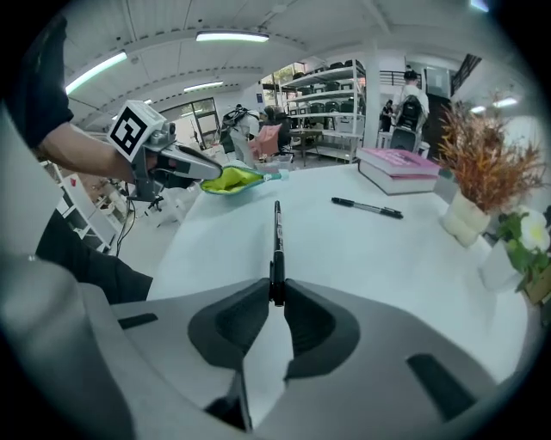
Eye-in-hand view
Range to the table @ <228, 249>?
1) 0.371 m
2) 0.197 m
2)
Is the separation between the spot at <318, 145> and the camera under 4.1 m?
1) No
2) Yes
2)
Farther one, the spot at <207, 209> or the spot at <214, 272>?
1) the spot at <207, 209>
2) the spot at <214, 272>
1)
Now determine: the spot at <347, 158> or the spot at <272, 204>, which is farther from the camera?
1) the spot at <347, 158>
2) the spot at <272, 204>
1)
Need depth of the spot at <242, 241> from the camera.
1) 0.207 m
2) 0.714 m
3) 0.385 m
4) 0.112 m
1)
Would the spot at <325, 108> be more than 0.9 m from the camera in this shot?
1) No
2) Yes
2)
